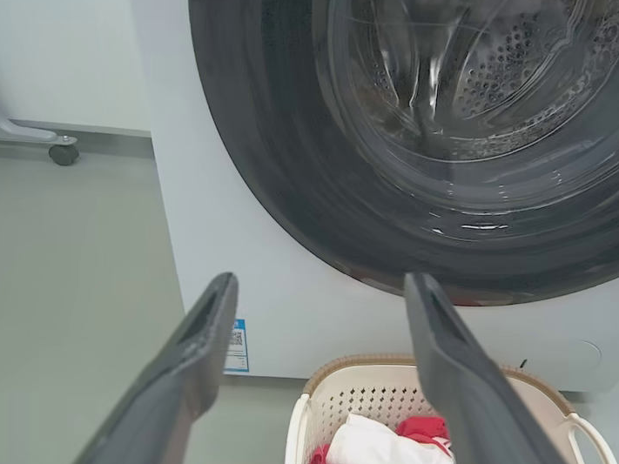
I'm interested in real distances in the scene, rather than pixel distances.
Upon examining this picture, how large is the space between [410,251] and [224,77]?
0.766 ft

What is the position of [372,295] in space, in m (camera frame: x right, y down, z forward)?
(0.077, 0.077, 0.504)

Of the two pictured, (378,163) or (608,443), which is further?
(608,443)

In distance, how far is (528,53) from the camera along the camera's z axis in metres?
0.385

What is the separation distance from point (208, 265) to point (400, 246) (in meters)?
0.227

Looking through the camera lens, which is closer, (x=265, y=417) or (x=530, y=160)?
(x=530, y=160)

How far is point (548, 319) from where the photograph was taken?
0.508 metres

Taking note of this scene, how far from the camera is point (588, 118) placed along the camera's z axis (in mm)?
406

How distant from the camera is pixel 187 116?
0.405 meters

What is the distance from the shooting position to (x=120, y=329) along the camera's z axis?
0.701 m

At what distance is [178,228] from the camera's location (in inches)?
18.86

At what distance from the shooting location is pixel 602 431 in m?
0.605

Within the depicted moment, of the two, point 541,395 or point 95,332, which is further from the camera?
point 95,332

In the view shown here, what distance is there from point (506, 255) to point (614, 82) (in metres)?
0.183

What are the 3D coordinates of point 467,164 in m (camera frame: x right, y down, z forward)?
(0.158, -0.067, 0.426)

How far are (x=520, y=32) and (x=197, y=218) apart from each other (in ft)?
1.169

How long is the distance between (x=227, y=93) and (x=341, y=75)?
0.331 feet

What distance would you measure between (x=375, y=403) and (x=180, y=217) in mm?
320

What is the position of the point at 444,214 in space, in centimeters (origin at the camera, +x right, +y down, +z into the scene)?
(13.5, -1.7, 42.1)

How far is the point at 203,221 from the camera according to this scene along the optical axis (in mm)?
472

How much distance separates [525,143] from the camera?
1.389 feet
